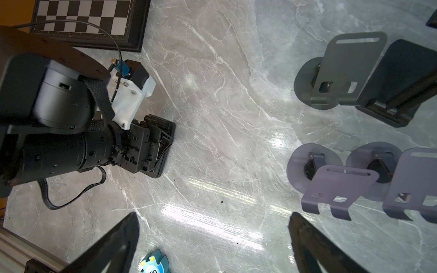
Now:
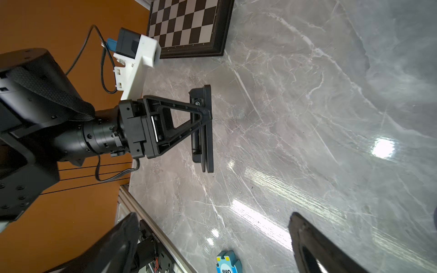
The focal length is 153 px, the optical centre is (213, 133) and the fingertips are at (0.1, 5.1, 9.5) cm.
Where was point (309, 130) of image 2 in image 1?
[217, 122]
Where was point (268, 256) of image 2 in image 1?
[192, 240]
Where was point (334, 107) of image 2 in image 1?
[232, 103]
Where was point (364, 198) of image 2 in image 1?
[253, 169]
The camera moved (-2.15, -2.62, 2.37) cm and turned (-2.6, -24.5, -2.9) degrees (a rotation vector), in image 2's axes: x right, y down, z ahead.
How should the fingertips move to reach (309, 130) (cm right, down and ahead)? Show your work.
Match in image 1: (217, 122)
Lens distortion: small
Without the rotation = (217, 122) rotated by (2.6, 24.5, 2.9) degrees = (289, 115)
Parallax in x = 289 - 309 = -20 px
Pixels from centre = 289 - 213 = 76 px
Depth = (focal length * move right - pixels from centre * move ahead) / parallax = (153 * (-2.15) - 76 * 2.37) / (-20) = (-328.95 - 180.12) / (-20) = -509.07 / (-20) = 25.5 cm
Right of the camera ~ 15.9 cm
Down from the camera ~ -0.4 cm
From the fingertips = (right, down, depth) - fingertips = (15.9, -0.4, 25.5) - (0.1, 5.1, 9.5) = (15.8, -5.5, 16.0) cm
Would closing now pinch that exact spot? no
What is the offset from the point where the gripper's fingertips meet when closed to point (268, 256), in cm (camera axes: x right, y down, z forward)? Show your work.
Match in image 1: (192, 240)
Lens distortion: small
Without the rotation = (192, 240) rotated by (2.6, 24.5, 2.9) degrees = (253, 233)
Parallax in y = 233 - 256 = -23 px
Pixels from centre = 233 - 133 = 100 px
Depth = (focal length * move down - pixels from centre * move ahead) / parallax = (153 * (-2.62) - 100 * 2.37) / (-23) = (-400.86 - 237) / (-23) = -637.86 / (-23) = 27.7 cm
Right of the camera ~ 10.0 cm
Down from the camera ~ 20.9 cm
From the fingertips = (right, down, depth) - fingertips = (10.0, 20.9, 27.7) - (0.1, 5.1, 9.5) = (9.9, 15.8, 18.2) cm
Would closing now pinch that exact spot? no
